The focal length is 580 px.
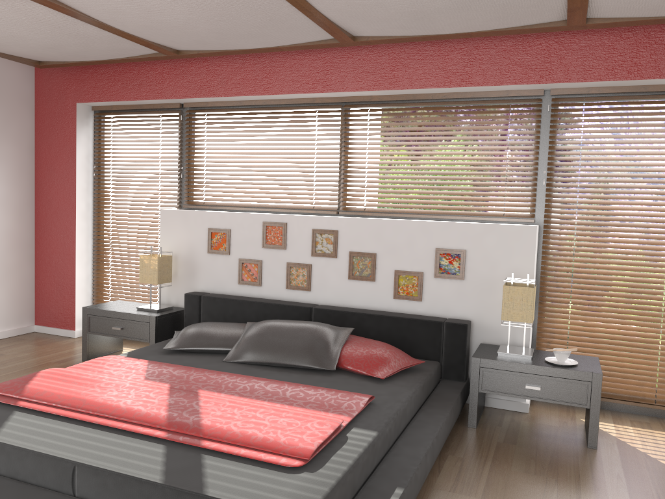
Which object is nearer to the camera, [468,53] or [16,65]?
[468,53]

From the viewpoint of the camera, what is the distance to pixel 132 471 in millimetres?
2042

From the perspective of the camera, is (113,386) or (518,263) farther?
(518,263)

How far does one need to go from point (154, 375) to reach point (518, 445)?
202 centimetres

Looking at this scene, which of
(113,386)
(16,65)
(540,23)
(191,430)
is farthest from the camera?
(16,65)

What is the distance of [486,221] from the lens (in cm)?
404

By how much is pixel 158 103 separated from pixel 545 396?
3.81m

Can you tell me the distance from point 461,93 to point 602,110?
36.0 inches

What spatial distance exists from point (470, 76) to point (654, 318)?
196 centimetres

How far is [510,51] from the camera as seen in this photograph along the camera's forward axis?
372 cm

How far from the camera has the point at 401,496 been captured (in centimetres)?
219

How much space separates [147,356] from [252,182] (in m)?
1.73

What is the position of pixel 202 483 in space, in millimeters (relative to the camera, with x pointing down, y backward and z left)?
(801, -1972, 444)

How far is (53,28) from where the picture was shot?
145 inches

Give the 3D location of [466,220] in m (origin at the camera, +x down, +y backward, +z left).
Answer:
(-0.21, -4.09, -0.95)

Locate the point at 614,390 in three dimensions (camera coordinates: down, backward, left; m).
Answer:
(0.92, -3.77, -1.84)

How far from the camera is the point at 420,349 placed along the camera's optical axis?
376cm

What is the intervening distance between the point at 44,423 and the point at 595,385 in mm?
2746

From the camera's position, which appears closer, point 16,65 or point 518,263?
point 518,263

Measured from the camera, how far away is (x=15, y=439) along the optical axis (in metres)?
2.27

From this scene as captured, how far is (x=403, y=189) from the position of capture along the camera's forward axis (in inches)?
168

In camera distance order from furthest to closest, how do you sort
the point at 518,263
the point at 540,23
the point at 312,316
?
1. the point at 312,316
2. the point at 518,263
3. the point at 540,23

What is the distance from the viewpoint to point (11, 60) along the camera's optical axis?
5.02 m
